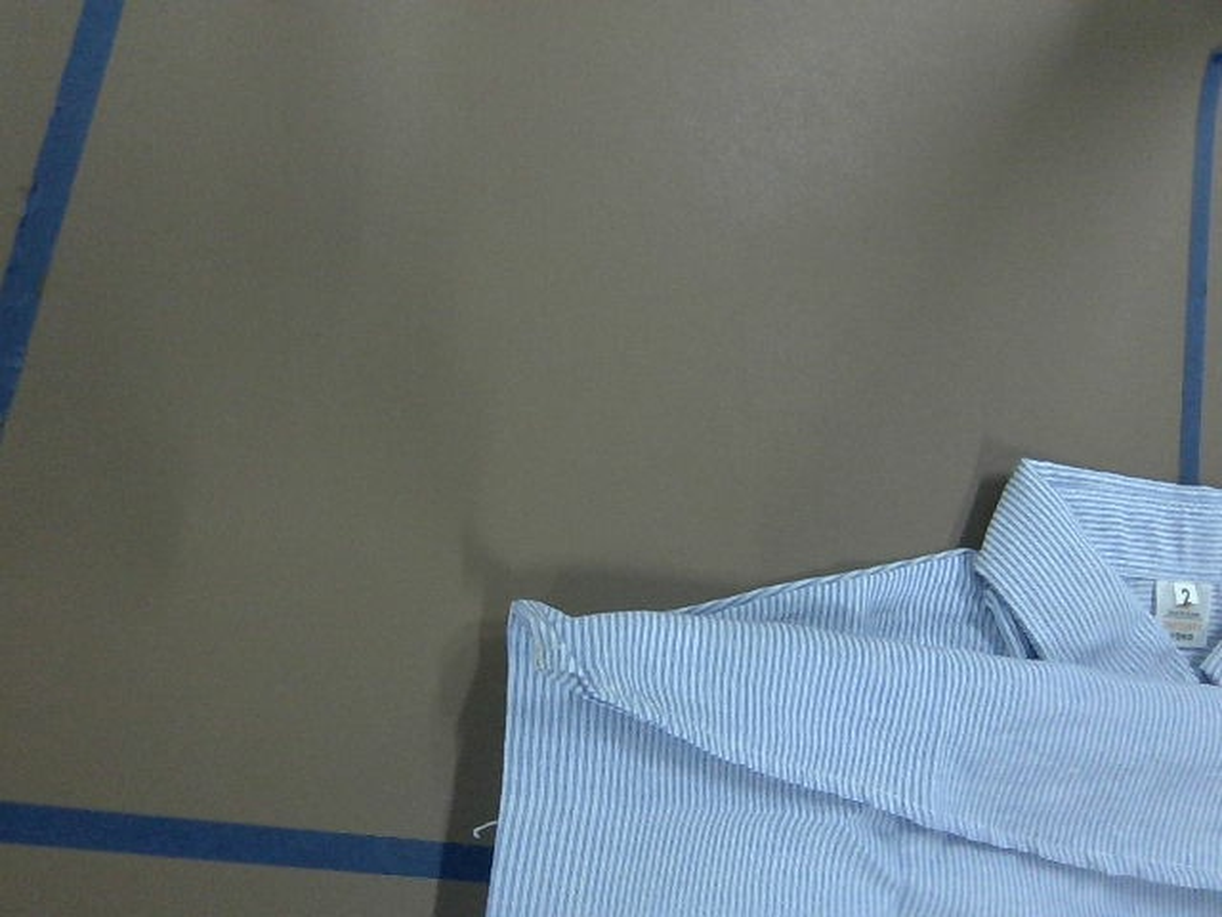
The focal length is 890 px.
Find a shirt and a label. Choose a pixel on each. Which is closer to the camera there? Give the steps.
Shirt: at (957, 730), depth ≈ 27.0 cm
Label: at (1180, 602), depth ≈ 32.7 cm
Comparison: 27.0 < 32.7
Answer: shirt
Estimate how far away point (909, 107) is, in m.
0.322
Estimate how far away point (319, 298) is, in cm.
25.4
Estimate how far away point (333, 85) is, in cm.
26.4
